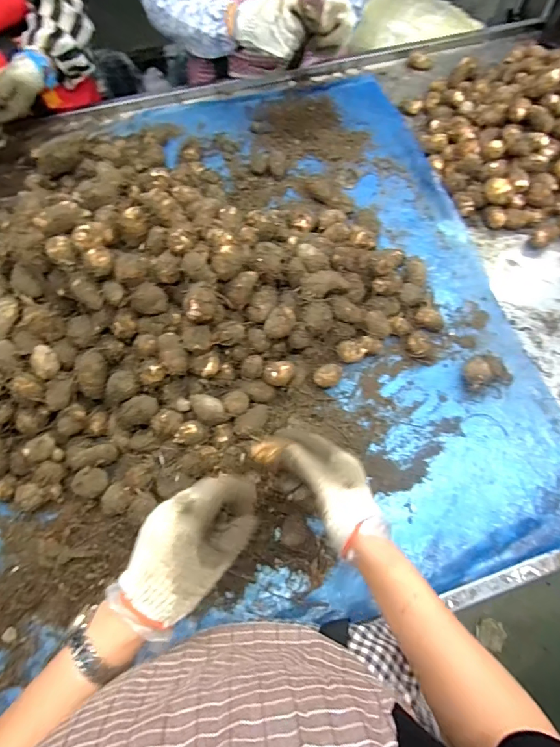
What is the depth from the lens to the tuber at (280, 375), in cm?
59.3
